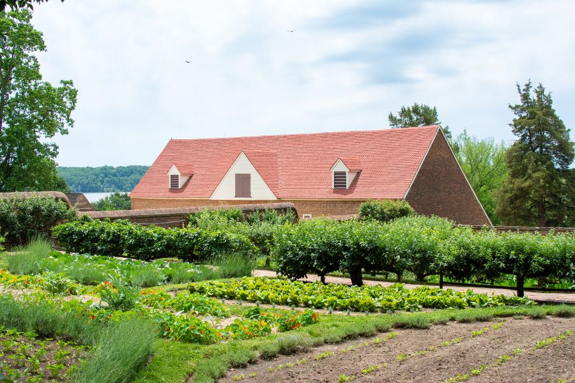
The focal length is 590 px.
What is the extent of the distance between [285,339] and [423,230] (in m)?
7.69

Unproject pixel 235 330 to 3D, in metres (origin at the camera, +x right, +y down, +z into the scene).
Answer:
(-0.71, 1.91, 8.09)

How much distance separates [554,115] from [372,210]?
27820mm

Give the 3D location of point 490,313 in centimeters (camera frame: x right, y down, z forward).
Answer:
(326, 196, 952)

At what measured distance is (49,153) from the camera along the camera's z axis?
40.2 meters

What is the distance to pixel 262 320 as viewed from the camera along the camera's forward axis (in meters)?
8.45

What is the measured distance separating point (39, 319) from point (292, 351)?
10.3 ft

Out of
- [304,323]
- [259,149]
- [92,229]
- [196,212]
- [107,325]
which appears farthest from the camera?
[259,149]

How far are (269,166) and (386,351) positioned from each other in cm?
3153

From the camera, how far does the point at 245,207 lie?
25.1 m

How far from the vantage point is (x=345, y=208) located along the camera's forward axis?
34719 mm

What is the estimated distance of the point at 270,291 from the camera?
36.1 feet

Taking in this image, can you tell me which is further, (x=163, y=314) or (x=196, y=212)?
(x=196, y=212)

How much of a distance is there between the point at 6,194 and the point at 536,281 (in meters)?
16.5

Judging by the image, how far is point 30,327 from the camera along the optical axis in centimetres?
721

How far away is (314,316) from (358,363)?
86.2 inches

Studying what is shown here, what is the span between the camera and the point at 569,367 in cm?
669

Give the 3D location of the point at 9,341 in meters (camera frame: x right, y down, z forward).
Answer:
(-3.10, 1.68, 6.60)

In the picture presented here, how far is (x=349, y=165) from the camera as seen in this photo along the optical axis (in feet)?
117

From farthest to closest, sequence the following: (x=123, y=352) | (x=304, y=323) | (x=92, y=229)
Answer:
(x=92, y=229) > (x=304, y=323) > (x=123, y=352)

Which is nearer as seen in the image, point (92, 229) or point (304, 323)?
point (304, 323)

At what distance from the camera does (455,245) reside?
12.6 metres

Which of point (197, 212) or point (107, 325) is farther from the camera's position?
point (197, 212)
